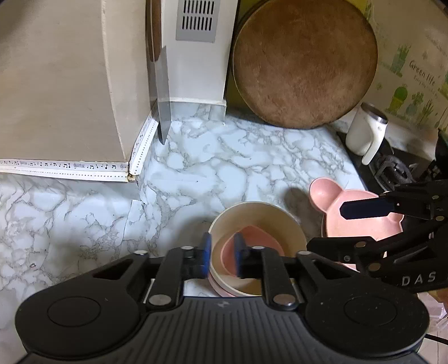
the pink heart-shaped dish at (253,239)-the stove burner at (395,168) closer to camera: pink heart-shaped dish
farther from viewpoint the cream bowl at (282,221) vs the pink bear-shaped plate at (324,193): pink bear-shaped plate
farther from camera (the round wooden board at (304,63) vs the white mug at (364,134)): white mug
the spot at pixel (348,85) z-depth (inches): 17.1
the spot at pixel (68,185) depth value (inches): 11.9
